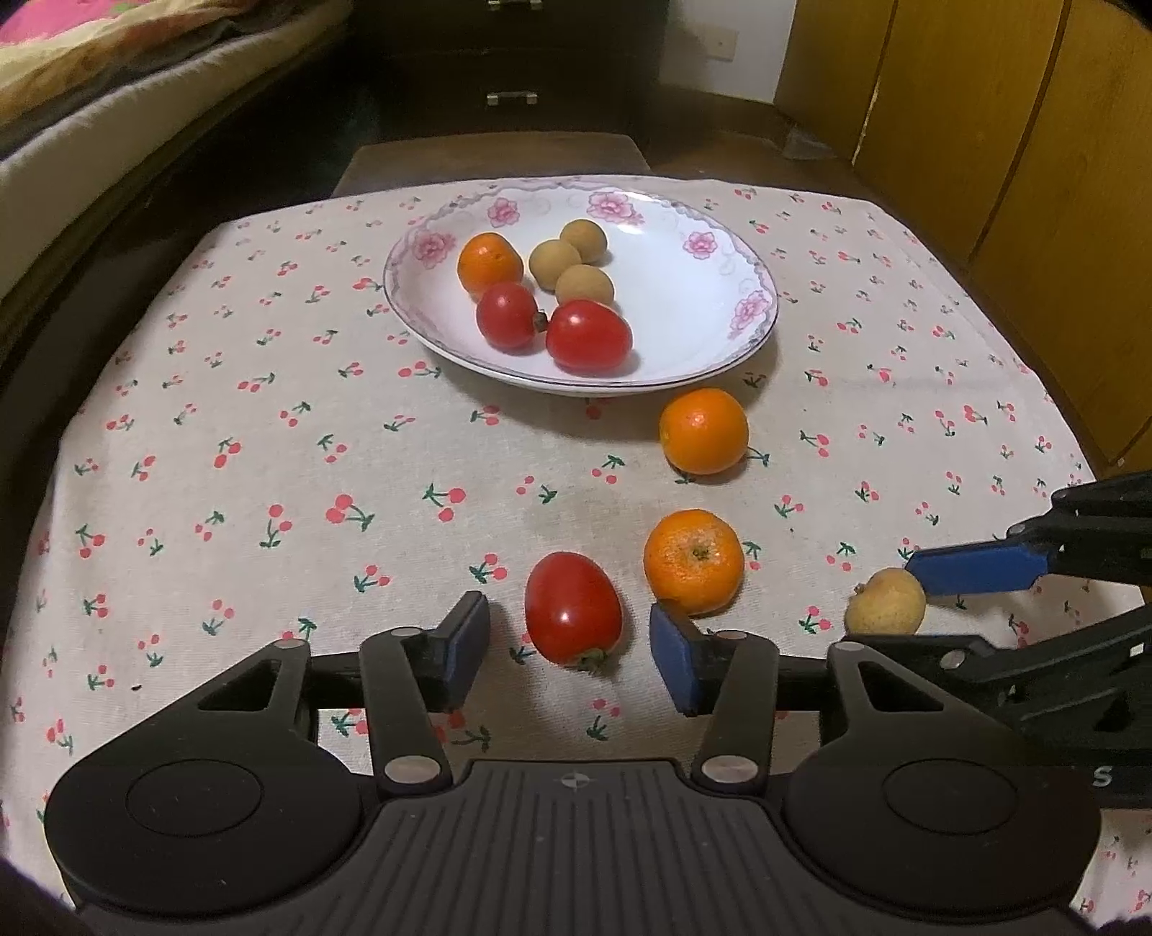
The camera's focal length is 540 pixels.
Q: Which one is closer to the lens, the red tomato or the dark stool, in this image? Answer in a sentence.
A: Of the red tomato and the dark stool, the shallower in depth is the red tomato.
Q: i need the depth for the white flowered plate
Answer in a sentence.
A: The white flowered plate has a depth from the camera of 24.8 cm.
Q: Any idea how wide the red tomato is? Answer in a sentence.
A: In reality, the red tomato is 2.9 cm wide.
